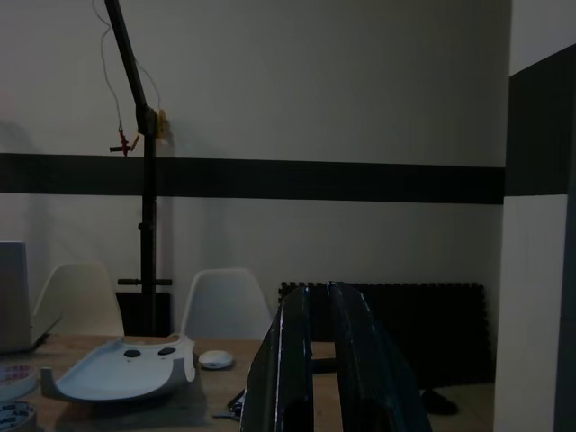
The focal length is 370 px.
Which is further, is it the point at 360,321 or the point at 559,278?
the point at 559,278

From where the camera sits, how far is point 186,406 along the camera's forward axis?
0.552m

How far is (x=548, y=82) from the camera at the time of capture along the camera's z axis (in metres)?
0.602

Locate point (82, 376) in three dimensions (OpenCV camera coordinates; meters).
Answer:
(-0.344, 0.273, 0.595)

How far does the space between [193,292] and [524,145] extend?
1.109 m

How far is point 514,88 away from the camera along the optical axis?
677 millimetres

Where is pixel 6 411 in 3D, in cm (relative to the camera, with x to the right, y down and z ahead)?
(-38.9, 27.4, 49.5)

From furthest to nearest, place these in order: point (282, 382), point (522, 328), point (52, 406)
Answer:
point (522, 328) > point (52, 406) > point (282, 382)

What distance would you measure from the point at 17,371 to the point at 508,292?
0.910m

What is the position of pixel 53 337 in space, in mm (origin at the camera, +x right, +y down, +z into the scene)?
(-535, 283, 811)

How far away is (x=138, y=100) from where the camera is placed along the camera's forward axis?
1545 mm

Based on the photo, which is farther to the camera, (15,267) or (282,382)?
(15,267)

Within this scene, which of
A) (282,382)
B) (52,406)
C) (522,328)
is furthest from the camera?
(522,328)

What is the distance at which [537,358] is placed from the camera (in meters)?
0.621

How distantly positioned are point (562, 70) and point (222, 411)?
0.756 meters

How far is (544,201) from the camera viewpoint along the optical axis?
615 millimetres

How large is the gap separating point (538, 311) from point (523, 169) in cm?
25.5

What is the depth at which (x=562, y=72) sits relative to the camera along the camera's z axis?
22.68 inches

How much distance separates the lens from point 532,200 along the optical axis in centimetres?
64.0

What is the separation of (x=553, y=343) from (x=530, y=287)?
0.096m

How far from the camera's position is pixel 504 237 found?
71.2 centimetres

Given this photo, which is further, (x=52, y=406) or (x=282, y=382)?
(x=52, y=406)

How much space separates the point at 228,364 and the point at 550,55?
30.86 inches
